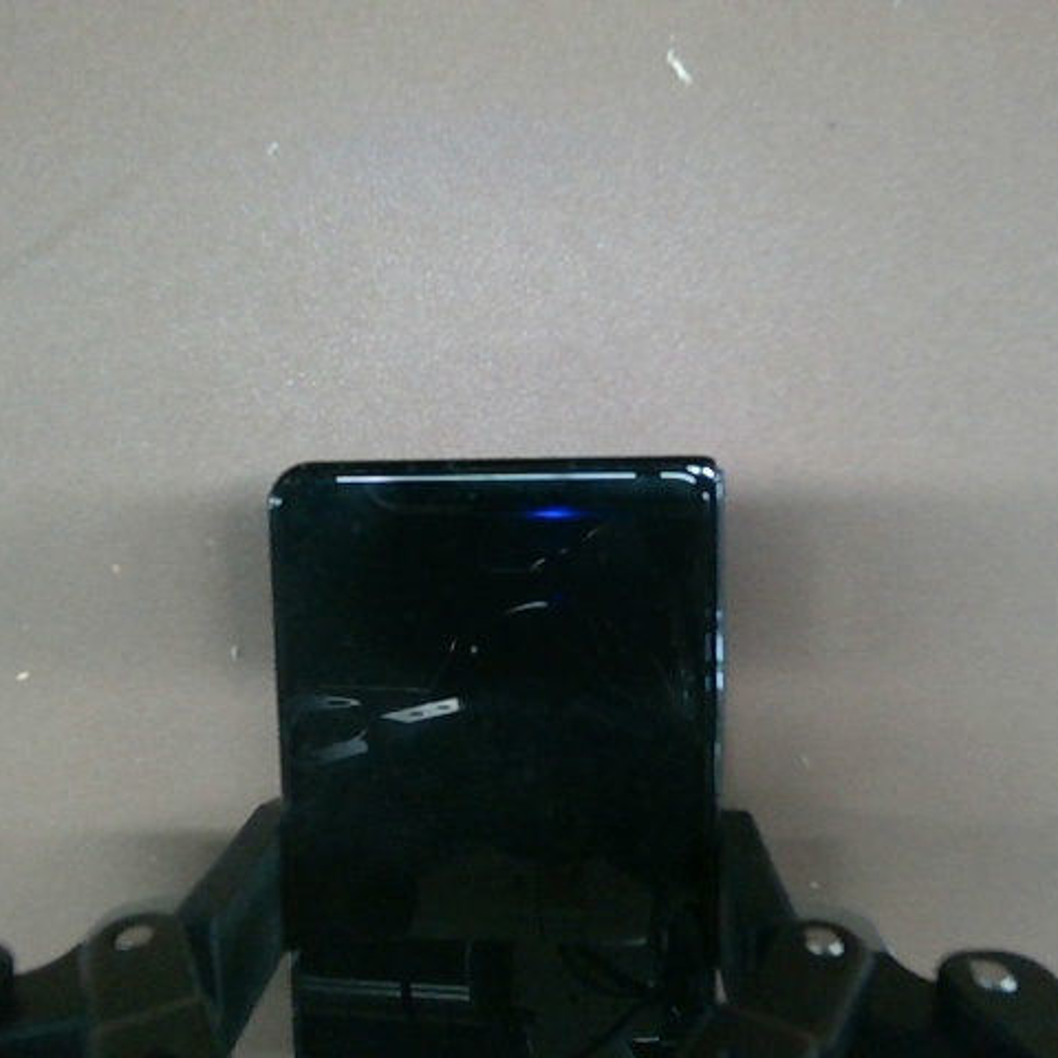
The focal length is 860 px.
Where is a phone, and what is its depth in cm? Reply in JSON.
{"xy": [501, 629], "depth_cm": 13.0}
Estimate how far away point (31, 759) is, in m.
0.148
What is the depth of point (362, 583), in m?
0.130
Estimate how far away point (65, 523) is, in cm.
14.4
